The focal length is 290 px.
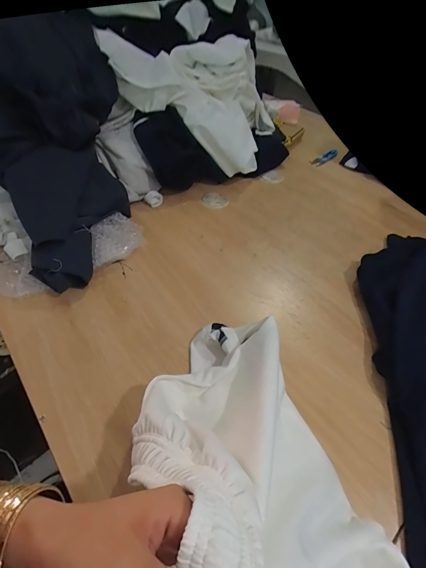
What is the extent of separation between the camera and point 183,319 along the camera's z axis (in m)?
0.487

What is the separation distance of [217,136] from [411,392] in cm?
62.9

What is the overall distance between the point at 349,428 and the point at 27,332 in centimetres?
48.0

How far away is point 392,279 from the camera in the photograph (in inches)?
19.48

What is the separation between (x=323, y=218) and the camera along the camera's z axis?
0.682 meters

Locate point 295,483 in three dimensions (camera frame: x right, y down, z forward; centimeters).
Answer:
(7.8, 18.7, 27.6)

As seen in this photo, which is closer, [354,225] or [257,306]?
[257,306]

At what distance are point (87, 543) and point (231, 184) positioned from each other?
28.48 inches

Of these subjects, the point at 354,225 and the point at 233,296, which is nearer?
the point at 233,296

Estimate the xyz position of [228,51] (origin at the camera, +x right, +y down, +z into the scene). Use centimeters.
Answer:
(4.0, -61.2, 77.6)

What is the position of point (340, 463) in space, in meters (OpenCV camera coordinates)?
(0.156, 0.219, 0.360)

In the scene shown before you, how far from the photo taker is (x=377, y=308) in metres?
0.485

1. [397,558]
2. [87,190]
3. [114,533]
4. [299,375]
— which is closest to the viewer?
[114,533]

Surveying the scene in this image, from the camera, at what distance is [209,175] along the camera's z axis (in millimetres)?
730

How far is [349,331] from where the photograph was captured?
0.480 metres

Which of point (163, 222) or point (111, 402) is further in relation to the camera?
point (163, 222)

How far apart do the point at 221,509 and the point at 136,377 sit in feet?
0.867

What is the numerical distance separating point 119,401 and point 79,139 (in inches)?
20.49

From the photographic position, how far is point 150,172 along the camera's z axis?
67.9 centimetres

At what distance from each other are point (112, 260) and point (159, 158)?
28.7 cm

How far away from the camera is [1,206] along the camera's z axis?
0.557 meters

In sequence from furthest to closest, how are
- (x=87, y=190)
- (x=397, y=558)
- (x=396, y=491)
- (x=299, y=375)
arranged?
(x=87, y=190) → (x=299, y=375) → (x=396, y=491) → (x=397, y=558)

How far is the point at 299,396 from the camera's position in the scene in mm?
405
